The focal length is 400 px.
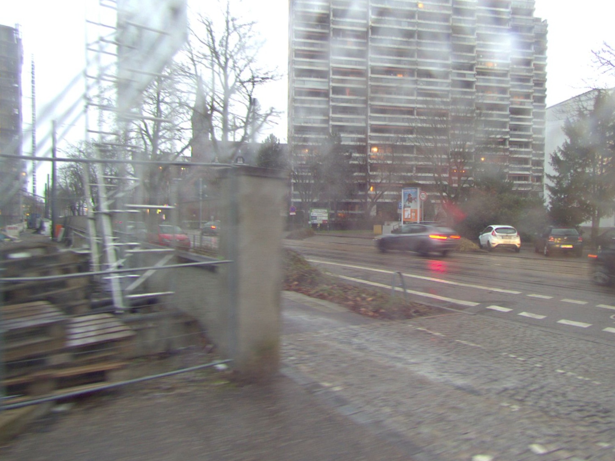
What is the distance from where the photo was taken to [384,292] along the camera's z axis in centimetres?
861

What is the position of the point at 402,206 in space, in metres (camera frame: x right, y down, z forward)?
(6.95, -1.64, 28.92)

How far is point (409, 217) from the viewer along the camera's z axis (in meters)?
28.6

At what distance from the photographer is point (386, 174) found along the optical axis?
53379mm

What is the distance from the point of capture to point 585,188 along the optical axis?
2223cm

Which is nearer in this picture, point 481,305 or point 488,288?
point 481,305

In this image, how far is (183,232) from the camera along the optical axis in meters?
5.99

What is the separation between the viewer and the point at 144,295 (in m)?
6.39

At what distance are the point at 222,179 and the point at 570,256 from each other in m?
16.4

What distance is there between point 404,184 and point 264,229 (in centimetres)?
2518

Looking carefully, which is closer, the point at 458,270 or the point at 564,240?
the point at 458,270

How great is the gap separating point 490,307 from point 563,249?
14014 mm

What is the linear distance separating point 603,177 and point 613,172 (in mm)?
781

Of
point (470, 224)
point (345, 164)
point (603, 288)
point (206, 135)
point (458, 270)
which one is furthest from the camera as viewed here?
point (345, 164)

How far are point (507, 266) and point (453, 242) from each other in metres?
4.46

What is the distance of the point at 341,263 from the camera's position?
49.1 feet

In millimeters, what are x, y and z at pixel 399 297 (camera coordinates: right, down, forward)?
(1688, 1180, 7307)

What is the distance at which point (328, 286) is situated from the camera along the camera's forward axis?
30.9 ft

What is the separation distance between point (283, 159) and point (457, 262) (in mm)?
28594

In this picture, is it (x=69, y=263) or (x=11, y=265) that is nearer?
(x=11, y=265)

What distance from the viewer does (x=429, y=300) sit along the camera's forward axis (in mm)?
8766

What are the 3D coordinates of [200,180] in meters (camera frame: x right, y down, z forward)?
(-4.91, -2.24, 19.11)

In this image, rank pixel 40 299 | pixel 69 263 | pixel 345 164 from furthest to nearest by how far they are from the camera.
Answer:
pixel 345 164 → pixel 40 299 → pixel 69 263
